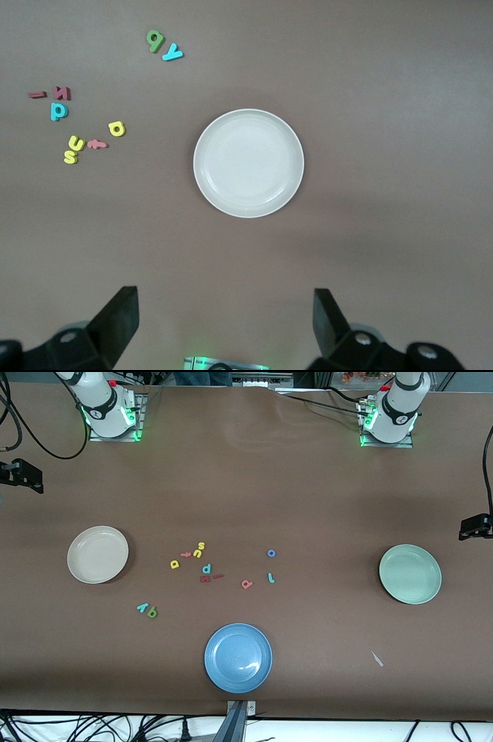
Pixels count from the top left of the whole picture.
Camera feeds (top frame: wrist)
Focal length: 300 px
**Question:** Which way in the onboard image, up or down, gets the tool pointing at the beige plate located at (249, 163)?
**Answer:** up

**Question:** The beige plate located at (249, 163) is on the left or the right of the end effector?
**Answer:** right

